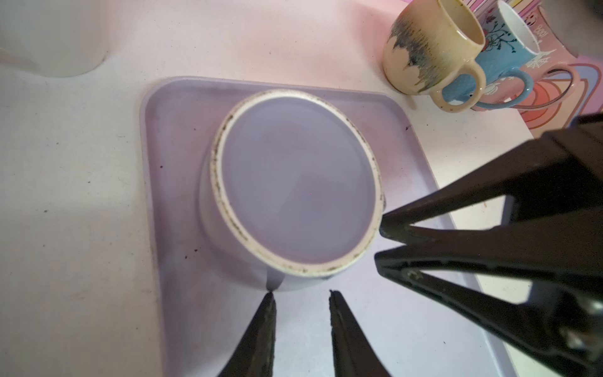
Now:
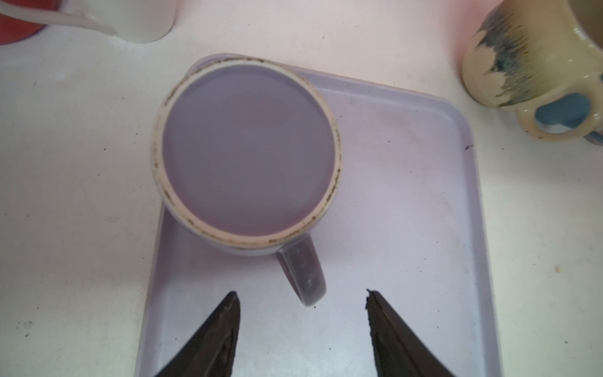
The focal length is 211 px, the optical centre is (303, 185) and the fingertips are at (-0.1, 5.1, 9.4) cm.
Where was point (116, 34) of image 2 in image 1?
[36, 70]
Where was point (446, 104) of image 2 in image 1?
[383, 97]
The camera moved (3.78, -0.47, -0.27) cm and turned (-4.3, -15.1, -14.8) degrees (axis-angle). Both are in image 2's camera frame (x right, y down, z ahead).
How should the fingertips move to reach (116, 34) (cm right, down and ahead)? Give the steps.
In image 1: (36, 70)
Lens distortion: small
Without the rotation = (36, 70) rotated by (4.3, 15.1, 14.8) degrees = (168, 30)
Disparity in x = 168 - 116 = 52 px
Pixels from centre = 168 - 303 = -135 px
Depth = (focal length * move right - pixels from centre * move ahead) / disparity = (211 * 3.78 - (-135) * (-0.27)) / 52 = (797.58 - 36.45) / 52 = 761.13 / 52 = 14.6 cm
Right of the camera: about -13.0 cm
Down from the camera: about -9.7 cm
Offset = (right, down, depth) - fingertips = (-13.0, -9.7, 14.6) - (-0.1, 5.1, 9.4) = (-12.9, -14.8, 5.2) cm
Would closing now pinch that exact spot? no
